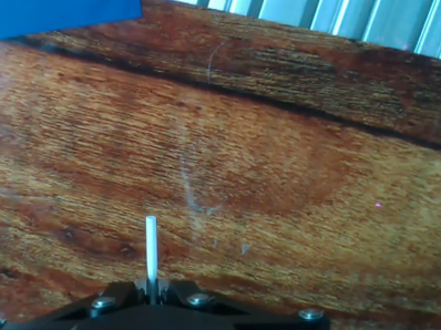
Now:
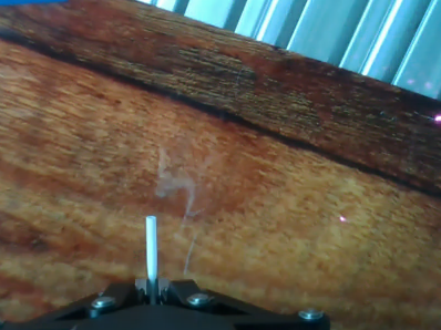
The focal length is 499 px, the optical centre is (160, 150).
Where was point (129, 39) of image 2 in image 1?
[205, 46]
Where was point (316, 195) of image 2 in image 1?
[403, 180]
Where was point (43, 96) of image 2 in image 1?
[124, 110]
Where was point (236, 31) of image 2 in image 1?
[312, 28]
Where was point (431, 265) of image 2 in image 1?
out of view
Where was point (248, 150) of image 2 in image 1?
[332, 142]
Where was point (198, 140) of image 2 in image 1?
[281, 137]
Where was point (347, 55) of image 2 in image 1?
[424, 42]
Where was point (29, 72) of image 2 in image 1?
[109, 88]
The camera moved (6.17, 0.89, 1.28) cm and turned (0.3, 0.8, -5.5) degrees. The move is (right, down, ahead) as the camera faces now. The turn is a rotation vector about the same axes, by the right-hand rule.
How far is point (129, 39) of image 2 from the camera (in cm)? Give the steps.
Same point in image 1: (205, 46)
Lens distortion: small
Corrected for the turn = (205, 46) rotated by (-0.3, -0.8, 5.5) degrees = (208, 53)
Disparity in x = 208 - 129 = 79 px
Pixels from centre = 208 - 160 = 48 px
Depth = (focal length * move right - pixels from centre * move ahead) / disparity = (499 * 6.17 - 48 * 1.28) / 79 = (3078.83 - 61.44) / 79 = 3017.39 / 79 = 38.2 cm
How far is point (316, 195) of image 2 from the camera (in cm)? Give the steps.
Same point in image 1: (403, 180)
Lens distortion: small
Corrected for the turn = (403, 180) rotated by (-0.3, -0.8, 5.5) degrees = (390, 205)
Disparity in x = 390 - 316 = 74 px
Pixels from centre = 390 - 160 = 230 px
Depth = (focal length * move right - pixels from centre * move ahead) / disparity = (499 * 6.17 - 230 * 1.28) / 74 = (3078.83 - 294.4) / 74 = 2784.43 / 74 = 37.6 cm
